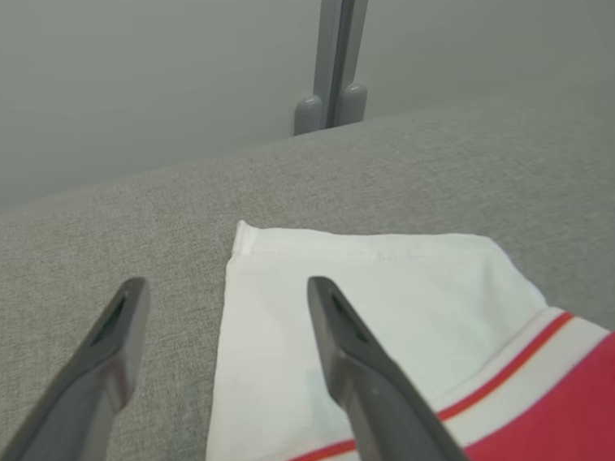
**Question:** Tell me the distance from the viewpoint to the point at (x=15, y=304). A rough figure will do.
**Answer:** 17 centimetres, roughly.

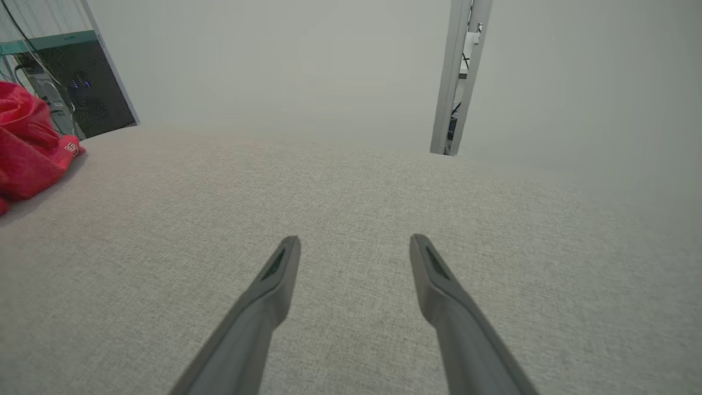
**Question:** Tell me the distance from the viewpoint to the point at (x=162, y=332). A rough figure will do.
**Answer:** 16 centimetres, roughly.

